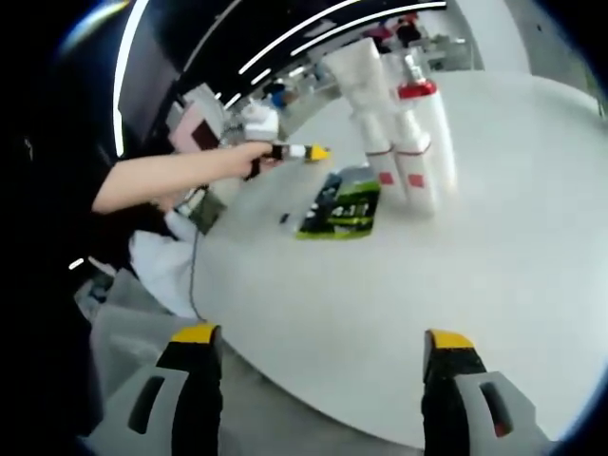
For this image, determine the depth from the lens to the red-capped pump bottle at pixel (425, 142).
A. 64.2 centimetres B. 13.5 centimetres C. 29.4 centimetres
B
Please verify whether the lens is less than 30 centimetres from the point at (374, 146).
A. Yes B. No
A
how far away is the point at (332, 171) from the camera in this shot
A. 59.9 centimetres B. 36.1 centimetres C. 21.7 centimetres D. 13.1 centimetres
B
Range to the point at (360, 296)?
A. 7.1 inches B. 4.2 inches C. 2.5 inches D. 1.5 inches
A
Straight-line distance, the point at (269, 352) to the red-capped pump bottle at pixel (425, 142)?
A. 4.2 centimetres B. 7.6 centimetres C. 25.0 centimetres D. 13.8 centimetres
C
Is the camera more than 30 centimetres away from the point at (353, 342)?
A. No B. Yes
A
